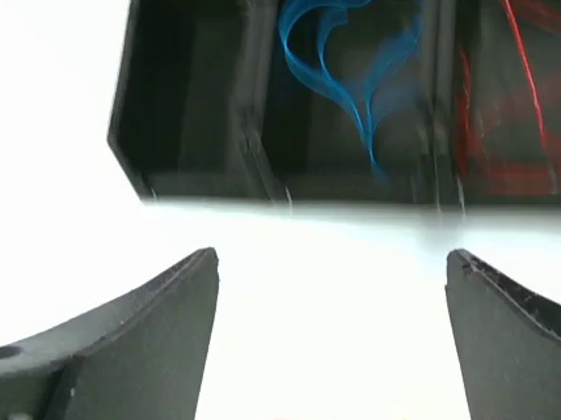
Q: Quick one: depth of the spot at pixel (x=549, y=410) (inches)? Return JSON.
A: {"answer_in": 2.9}
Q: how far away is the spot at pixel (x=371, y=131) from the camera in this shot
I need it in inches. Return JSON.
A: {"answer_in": 14.9}
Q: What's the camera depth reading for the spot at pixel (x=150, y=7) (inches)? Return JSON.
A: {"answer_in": 16.4}
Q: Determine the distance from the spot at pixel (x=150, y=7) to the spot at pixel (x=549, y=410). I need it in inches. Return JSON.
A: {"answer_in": 16.5}
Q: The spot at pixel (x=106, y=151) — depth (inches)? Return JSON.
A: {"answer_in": 19.7}
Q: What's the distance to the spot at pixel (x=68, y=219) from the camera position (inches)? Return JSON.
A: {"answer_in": 19.9}
